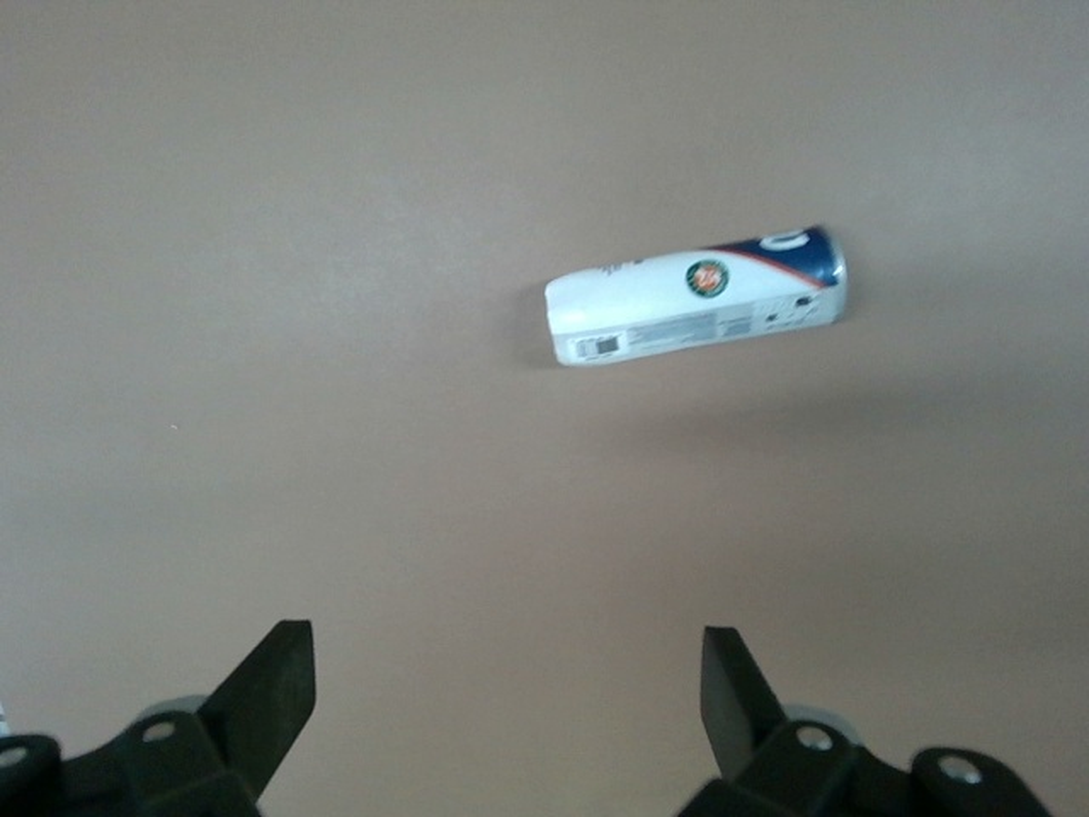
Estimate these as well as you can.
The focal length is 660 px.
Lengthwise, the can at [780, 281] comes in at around 214 millimetres.
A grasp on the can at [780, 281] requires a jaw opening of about 69 millimetres.
